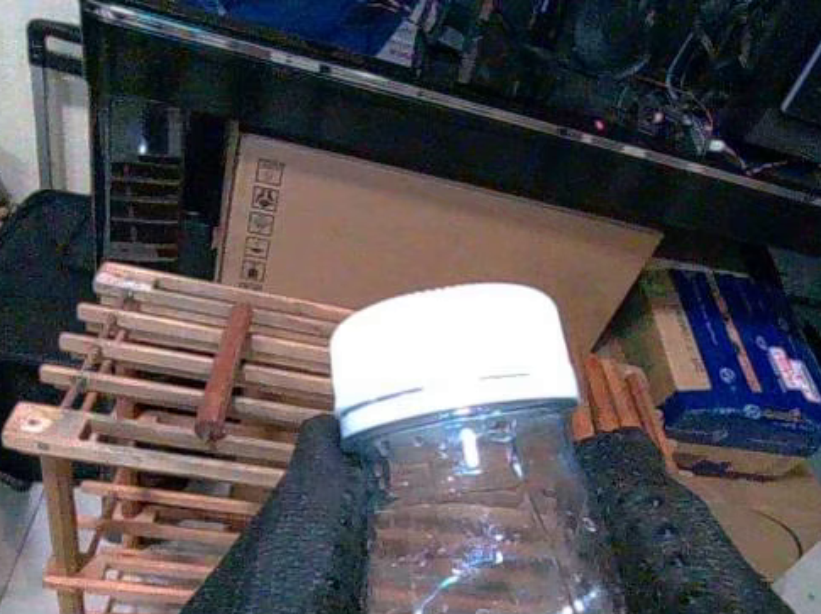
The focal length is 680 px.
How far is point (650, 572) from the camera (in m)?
0.069
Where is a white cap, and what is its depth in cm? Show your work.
Location: (439, 350)
Opposite edges: (332, 372), (563, 336)
Span in the image = √((563 - 332)² + (372 - 336)²) = 234 px
Real span ≈ 2.9 cm
Depth = focal length · real span / span in the image = 680 · 2.9 / 234 = 8.4 cm
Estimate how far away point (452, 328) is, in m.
0.078
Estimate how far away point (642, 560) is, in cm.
7.1
